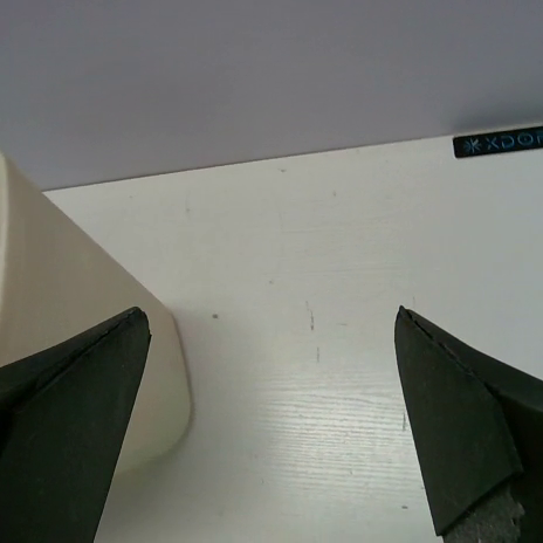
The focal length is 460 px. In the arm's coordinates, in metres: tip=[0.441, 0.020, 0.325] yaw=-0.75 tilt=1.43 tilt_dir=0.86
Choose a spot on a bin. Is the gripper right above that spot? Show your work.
Bin: pixel (70, 290)
Spot straight below the gripper: (376, 460)
Gap right in the picture ≈ -0.179 m
Gap up in the picture ≈ 0.086 m
Picture right, in the arm's axes = (cos(yaw), sin(yaw)) = (cos(-0.75), sin(-0.75)) = (0.732, -0.682)
Picture up, in the arm's axes = (-sin(yaw), cos(yaw)) = (0.682, 0.732)
Move = gap right · picture right + gap up · picture up = -0.179 · (0.732, -0.682) + 0.086 · (0.682, 0.732) = (-0.072, 0.185) m
Target = tip + move = (0.441, 0.020) + (-0.072, 0.185) = (0.369, 0.205) m
Length of the move = √((-0.072)² + 0.185²) = 0.199 m
Lined up (within 0.02 m)? 0.199 ≥ 0.02, so no
